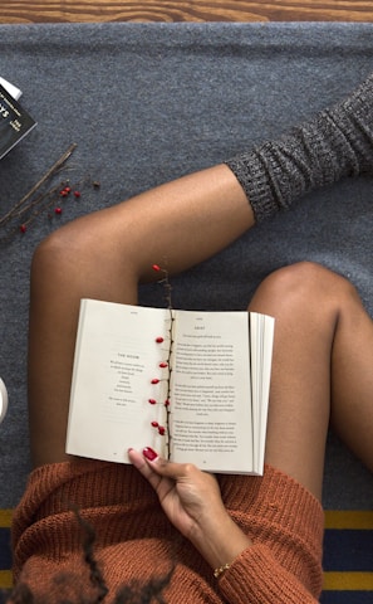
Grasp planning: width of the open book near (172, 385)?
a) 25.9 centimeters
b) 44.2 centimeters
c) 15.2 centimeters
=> a) 25.9 centimeters
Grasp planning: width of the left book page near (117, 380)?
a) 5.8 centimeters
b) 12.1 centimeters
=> b) 12.1 centimeters
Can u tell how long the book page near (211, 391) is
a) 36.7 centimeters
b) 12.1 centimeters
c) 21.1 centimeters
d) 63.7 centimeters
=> c) 21.1 centimeters
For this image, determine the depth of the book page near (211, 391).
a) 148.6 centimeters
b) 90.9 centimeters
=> a) 148.6 centimeters
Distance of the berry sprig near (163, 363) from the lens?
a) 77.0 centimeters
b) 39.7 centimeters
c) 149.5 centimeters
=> c) 149.5 centimeters
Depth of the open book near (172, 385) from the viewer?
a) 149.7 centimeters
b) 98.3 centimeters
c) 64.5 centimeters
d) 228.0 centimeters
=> a) 149.7 centimeters
